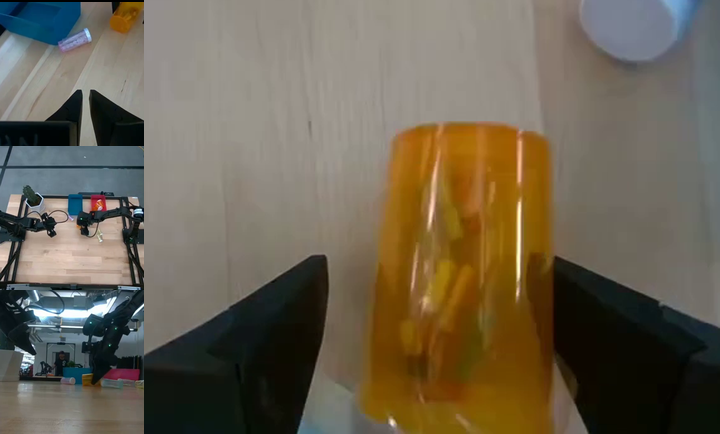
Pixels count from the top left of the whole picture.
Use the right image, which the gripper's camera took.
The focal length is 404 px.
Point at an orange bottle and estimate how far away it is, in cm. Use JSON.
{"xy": [471, 270], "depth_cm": 8.7}
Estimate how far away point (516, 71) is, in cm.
12.3
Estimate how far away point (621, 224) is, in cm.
12.0
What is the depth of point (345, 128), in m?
0.120
